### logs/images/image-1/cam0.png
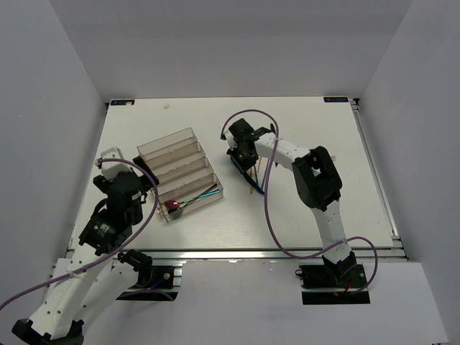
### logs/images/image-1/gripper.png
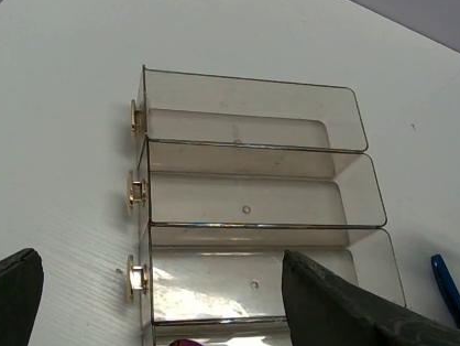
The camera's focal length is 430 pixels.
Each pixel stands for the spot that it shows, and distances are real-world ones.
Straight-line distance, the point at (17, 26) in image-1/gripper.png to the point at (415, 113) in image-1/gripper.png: 49.1 centimetres.
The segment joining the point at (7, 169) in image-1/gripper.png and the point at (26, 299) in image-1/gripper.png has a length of 30.7 centimetres.
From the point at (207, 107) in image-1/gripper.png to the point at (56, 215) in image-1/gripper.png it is 19.9 centimetres.
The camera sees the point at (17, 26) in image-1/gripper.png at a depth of 46.6 centimetres.
